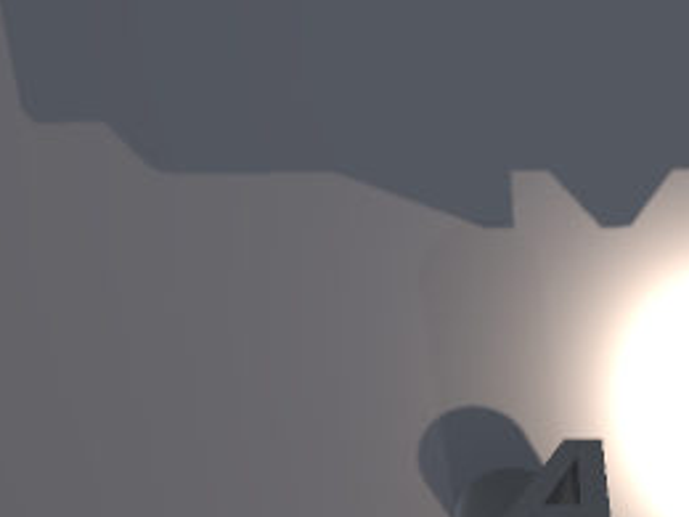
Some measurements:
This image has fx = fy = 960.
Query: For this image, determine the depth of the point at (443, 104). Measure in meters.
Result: Approximately 0.152 meters.
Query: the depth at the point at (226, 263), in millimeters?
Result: That's 167 millimeters.
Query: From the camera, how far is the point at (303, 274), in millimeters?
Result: Somewhere near 165 millimeters.
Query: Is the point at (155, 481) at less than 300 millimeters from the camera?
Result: Yes.
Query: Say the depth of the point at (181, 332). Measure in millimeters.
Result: I'd say 172 millimeters.
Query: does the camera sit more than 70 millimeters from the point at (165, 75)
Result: Yes.
